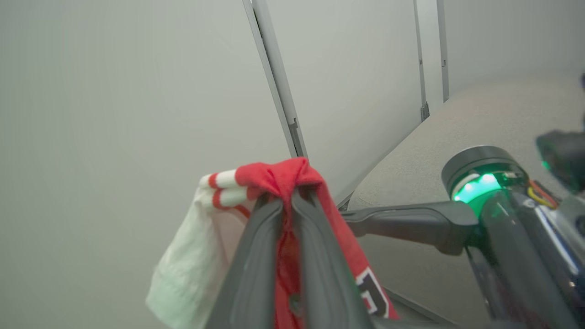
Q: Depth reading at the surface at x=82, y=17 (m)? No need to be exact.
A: 0.37 m
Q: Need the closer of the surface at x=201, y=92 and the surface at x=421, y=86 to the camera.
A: the surface at x=201, y=92
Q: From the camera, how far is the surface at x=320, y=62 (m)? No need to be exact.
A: 0.79 m
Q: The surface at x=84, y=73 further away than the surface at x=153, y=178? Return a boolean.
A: false
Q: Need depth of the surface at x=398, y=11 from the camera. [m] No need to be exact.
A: 1.12 m
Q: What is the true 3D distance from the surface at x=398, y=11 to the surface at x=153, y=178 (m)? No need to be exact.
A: 1.32 m
